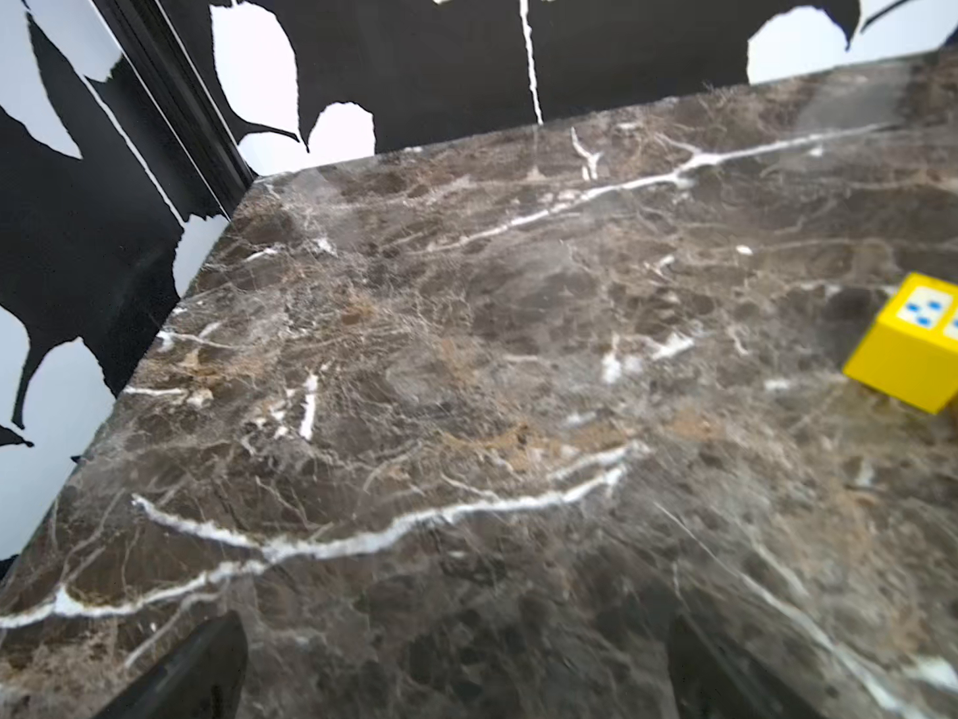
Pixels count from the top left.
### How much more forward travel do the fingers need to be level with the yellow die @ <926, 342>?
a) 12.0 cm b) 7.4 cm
b

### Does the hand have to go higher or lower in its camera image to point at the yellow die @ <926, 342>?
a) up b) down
a

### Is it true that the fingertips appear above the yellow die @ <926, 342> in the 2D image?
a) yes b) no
b

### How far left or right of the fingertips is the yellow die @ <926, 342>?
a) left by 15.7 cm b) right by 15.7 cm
b

